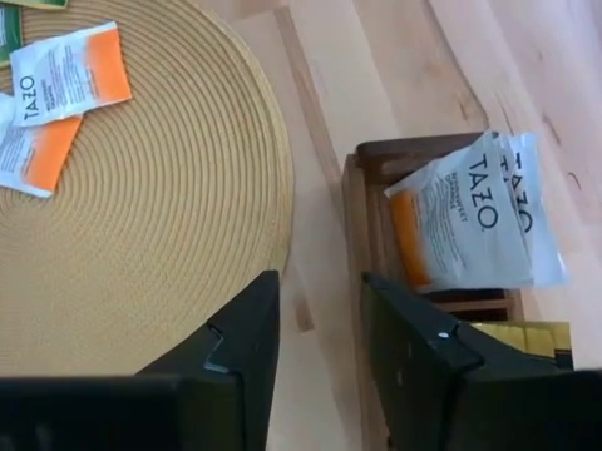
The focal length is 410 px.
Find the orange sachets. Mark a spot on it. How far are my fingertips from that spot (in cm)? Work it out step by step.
Where the fingertips would meet: pixel (327, 292), depth: about 10.9 cm
Orange sachets: pixel (460, 214), depth: about 19.2 cm
Ahead = object depth - fingertip depth = 19.2 - 10.9 = 8.3 cm
Right of the fingertips: about 7.1 cm
Down from the fingertips: about -2.2 cm
Distance = sqrt(ahead^2 + right^2 + down^2) = sqrt(8.3^2 + 7.1^2 + (-2.2)^2) = 11.1 cm
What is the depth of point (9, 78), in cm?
29.4
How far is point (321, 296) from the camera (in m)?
0.25
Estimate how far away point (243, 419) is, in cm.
5.9
